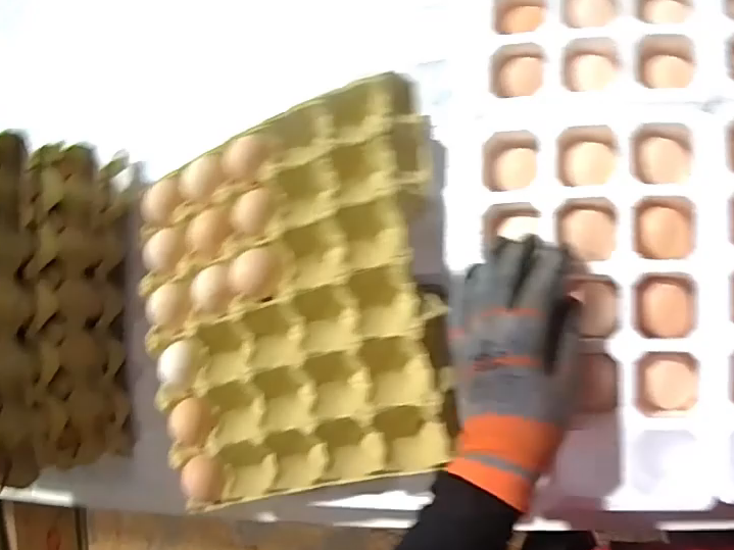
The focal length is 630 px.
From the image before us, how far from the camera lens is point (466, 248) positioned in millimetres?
469

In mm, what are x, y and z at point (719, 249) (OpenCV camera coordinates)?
(240, -25, 389)

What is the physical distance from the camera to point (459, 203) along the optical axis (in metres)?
0.473

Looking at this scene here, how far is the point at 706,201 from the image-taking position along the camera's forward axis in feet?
1.306

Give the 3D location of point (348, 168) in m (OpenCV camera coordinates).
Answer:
(-0.018, -0.081, 0.483)

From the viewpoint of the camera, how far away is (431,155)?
47.9cm

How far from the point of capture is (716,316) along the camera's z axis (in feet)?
1.268

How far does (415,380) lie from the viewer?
0.455 m

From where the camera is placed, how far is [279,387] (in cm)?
50.7

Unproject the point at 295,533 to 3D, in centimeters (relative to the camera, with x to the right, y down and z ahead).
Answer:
(-23.1, 68.0, 164.3)

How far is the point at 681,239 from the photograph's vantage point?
0.425 m

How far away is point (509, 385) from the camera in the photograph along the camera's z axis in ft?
1.205
